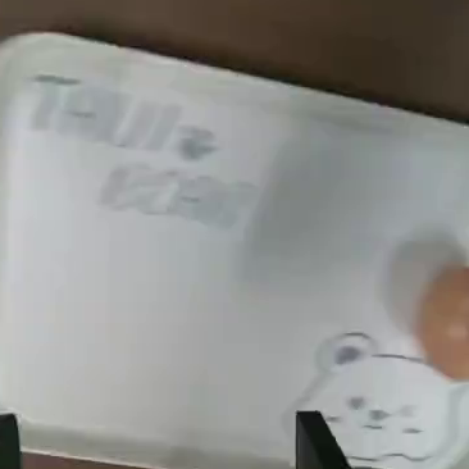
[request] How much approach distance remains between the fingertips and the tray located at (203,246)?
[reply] 9.5 cm.
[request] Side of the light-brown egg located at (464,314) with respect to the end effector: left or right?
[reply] Right.
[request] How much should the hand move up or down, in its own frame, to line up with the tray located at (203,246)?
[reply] 4.2 cm up.
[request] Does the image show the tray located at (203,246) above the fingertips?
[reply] Yes.
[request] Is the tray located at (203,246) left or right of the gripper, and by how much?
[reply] 1.5 cm to the right.
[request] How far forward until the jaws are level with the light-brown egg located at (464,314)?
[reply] 8.9 cm.
